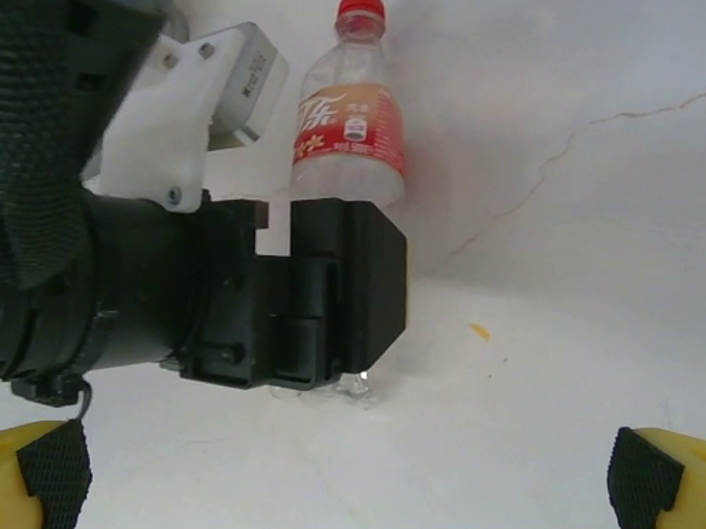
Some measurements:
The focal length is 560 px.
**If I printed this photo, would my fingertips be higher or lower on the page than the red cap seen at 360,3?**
lower

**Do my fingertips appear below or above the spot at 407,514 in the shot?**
above

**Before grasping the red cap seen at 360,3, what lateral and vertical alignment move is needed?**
0.3 inches to the right, then 2.1 inches up

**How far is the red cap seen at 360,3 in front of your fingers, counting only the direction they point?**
11.9 inches

